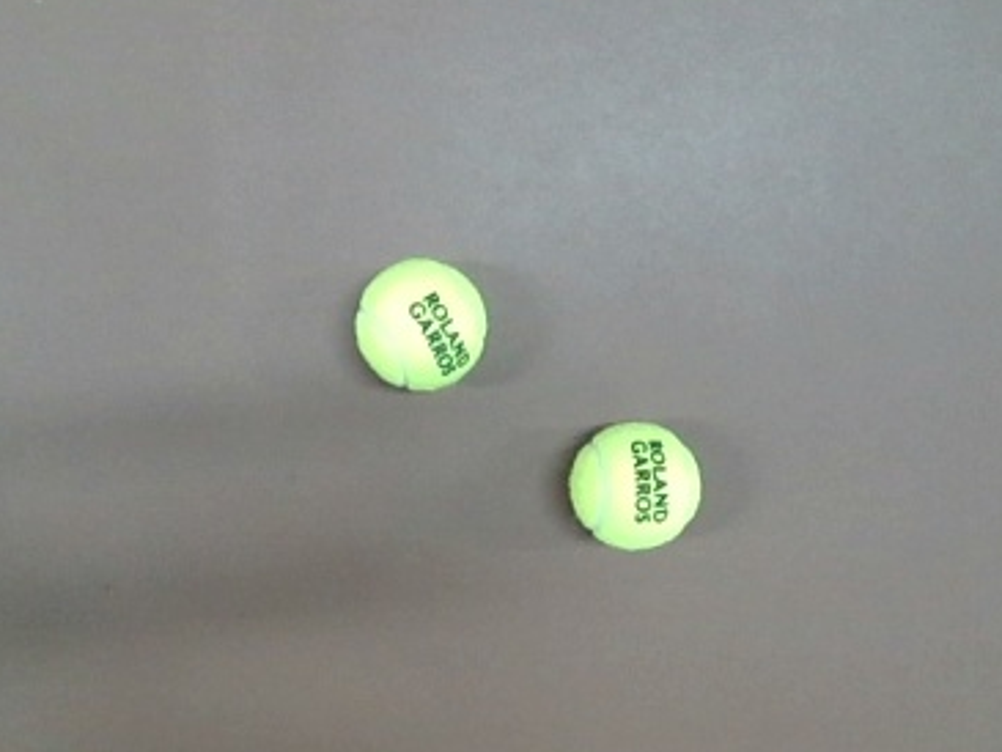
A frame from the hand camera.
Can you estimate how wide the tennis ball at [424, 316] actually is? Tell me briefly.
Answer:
Just about 64 millimetres.
